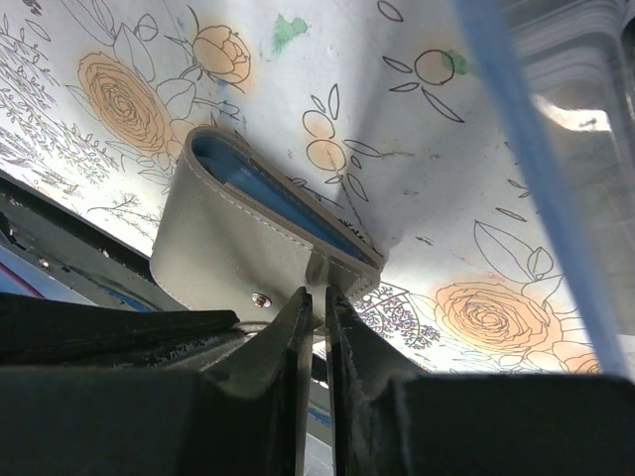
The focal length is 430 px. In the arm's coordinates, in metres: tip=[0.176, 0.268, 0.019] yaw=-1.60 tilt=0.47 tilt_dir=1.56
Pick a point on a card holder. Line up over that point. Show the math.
Card holder: pixel (250, 243)
Where the gripper would land: (319, 294)
Error right in the picture ≈ -0.024 m
Error up in the picture ≈ 0.016 m
Picture right, in the arm's axes = (cos(yaw), sin(yaw)) = (cos(-1.60), sin(-1.60)) = (-0.029, -1.000)
Picture up, in the arm's axes = (-sin(yaw), cos(yaw)) = (1.000, -0.029)
Move = error right × picture right + error up × picture up = -0.024 × (-0.029, -1.000) + 0.016 × (1.000, -0.029) = (0.017, 0.024) m
New position = tip + move = (0.176, 0.268) + (0.017, 0.024) = (0.193, 0.292) m
Distance to move = √(0.017² + 0.024²) = 0.029 m
Lined up before the move (within 0.02 m)? 0.029 ≥ 0.02, so no
